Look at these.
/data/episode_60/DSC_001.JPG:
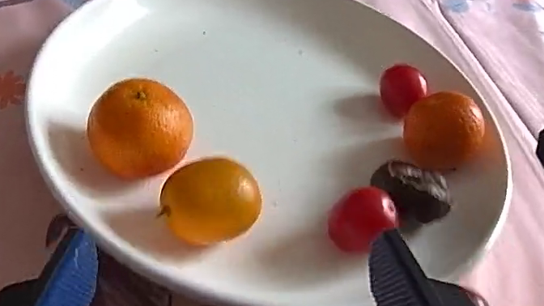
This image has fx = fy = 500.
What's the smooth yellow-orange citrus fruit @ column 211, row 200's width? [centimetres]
4.0cm
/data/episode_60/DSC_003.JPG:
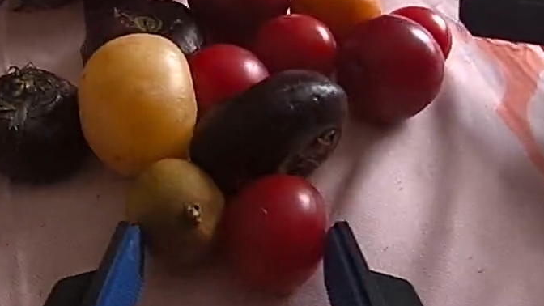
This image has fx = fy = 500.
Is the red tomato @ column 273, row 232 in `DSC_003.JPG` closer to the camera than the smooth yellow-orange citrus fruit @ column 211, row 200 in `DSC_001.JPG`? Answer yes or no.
yes
